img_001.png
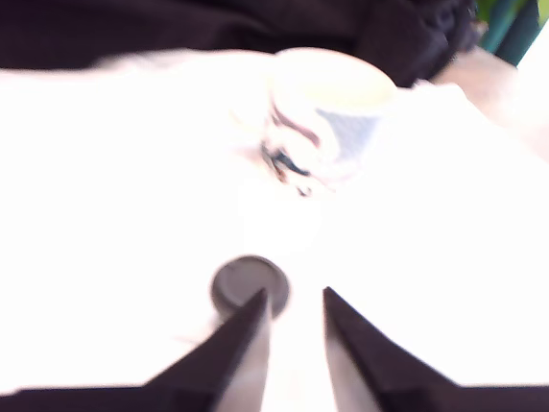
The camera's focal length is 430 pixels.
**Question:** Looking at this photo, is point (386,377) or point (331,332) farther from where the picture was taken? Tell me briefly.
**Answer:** Point (331,332) is more distant.

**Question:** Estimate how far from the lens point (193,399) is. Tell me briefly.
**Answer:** Close to 6.6 cm.

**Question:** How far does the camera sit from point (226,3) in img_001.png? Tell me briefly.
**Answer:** 43.1 cm.

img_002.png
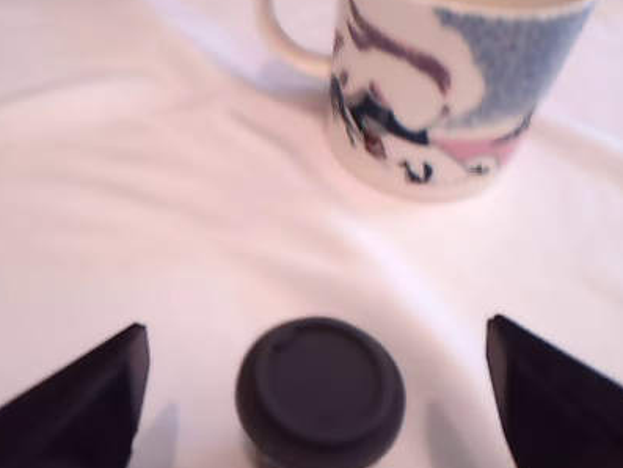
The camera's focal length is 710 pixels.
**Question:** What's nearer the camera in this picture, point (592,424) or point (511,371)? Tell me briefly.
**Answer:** Point (592,424) is closer.

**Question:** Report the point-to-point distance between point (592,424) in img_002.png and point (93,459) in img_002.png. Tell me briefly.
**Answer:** 7.0 cm or so.

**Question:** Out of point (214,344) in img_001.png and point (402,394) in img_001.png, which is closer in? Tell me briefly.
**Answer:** I'd say point (402,394) in img_001.png.

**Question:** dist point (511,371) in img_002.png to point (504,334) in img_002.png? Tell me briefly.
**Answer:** The distance is about 0.7 cm.

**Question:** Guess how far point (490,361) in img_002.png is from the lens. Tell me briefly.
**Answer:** Maybe 13.4 cm.

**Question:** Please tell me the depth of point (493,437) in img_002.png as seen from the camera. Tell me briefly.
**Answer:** Estimated at 17.6 cm.

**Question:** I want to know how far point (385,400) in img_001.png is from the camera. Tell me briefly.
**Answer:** 7.3 cm.

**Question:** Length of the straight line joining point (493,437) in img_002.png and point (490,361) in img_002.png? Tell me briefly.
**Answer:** Estimated: 5.0 cm.

